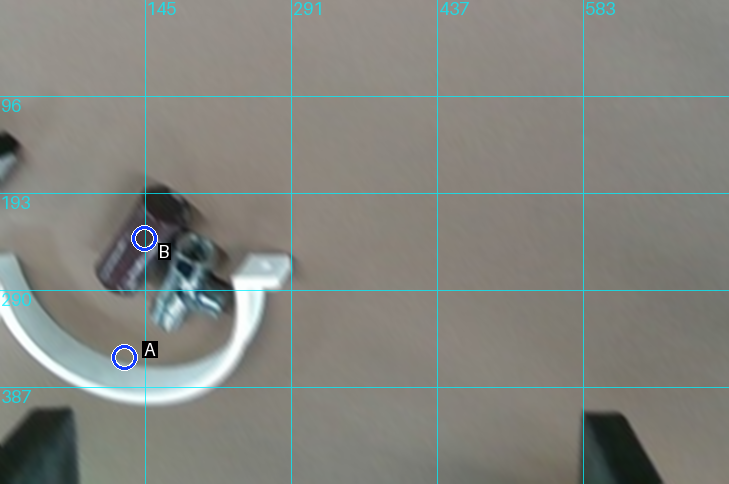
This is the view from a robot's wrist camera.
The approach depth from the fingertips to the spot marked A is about 35 cm.
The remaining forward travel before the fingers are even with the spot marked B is 29 cm.
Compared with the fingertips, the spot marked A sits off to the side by 15 cm left.
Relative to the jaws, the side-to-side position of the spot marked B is 12 cm left.
